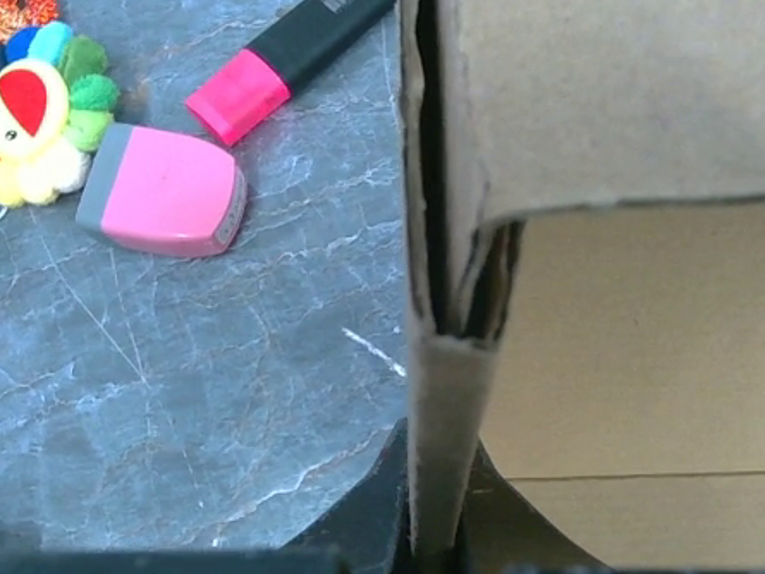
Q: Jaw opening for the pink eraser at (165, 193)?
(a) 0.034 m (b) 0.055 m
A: (b) 0.055 m
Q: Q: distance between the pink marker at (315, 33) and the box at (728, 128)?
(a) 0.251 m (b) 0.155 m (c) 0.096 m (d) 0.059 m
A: (a) 0.251 m
